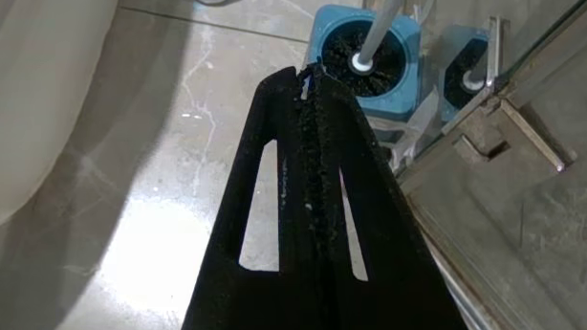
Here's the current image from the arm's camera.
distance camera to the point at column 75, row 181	68 cm.
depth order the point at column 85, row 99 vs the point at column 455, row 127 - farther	The point at column 85, row 99.
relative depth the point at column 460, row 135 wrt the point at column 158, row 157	-24 cm.
